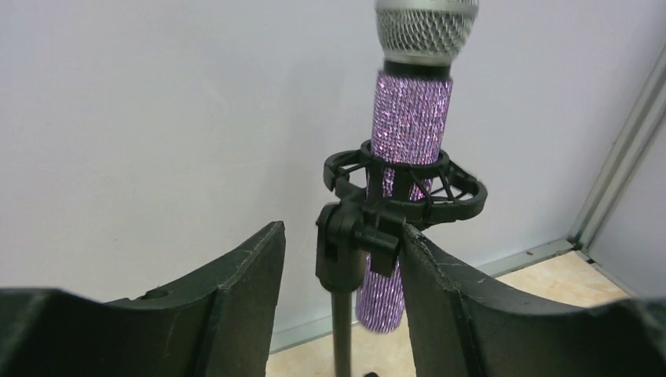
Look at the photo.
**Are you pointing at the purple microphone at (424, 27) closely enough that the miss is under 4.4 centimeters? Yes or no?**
no

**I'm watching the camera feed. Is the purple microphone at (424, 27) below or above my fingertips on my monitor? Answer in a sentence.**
In the picture, the purple microphone at (424, 27) is above the fingertips.

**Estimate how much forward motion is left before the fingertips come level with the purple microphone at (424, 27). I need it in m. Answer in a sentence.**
Along the gripper's pointing direction, the purple microphone at (424, 27) lies ahead of the fingertips by 0.070 meters.

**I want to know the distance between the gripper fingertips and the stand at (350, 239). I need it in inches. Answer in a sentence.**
The straight-line distance between the gripper tips and the stand at (350, 239) is 0.4 inches.

